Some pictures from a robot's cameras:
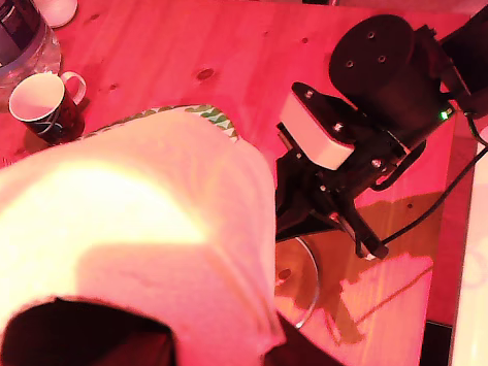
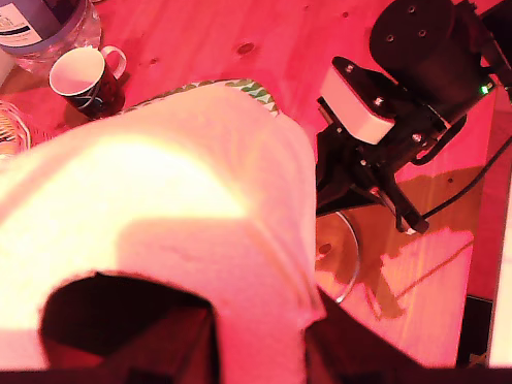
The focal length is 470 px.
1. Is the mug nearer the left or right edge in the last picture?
Left
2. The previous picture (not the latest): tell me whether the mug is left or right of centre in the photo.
Left
